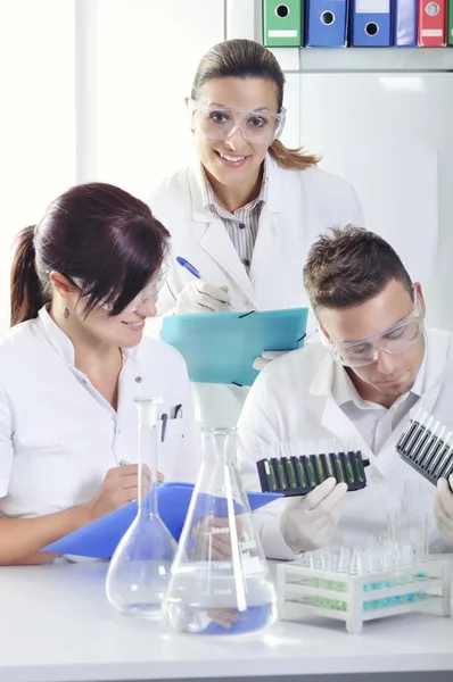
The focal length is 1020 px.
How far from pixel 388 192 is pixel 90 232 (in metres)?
1.81

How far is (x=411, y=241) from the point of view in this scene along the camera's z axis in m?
3.39

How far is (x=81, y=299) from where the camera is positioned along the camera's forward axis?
1.81 metres

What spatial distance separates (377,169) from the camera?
339 cm

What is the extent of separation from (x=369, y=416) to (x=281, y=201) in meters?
0.88

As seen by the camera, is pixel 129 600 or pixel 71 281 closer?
pixel 129 600

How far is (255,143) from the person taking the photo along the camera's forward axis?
2461 millimetres

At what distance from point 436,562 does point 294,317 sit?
921mm

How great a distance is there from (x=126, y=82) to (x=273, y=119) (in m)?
1.33

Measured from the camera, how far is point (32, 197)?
11.9 ft

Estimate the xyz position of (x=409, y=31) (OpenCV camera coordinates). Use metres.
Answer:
(0.58, -0.99, 3.25)

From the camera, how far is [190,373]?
238 cm

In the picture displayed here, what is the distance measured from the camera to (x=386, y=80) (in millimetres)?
3363

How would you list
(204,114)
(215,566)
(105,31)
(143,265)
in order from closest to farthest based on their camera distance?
1. (215,566)
2. (143,265)
3. (204,114)
4. (105,31)

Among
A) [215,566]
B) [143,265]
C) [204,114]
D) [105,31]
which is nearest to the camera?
[215,566]

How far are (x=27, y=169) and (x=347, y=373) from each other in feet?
6.47

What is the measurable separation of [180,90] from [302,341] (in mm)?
1682

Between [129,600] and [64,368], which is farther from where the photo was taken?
[64,368]

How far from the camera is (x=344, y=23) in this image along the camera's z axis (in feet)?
10.6

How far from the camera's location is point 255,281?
266 cm

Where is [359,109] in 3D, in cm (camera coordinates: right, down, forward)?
(44, -77, 338)

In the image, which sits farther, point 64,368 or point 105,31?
point 105,31

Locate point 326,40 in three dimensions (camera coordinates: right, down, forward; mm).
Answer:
(319, -963, 3256)
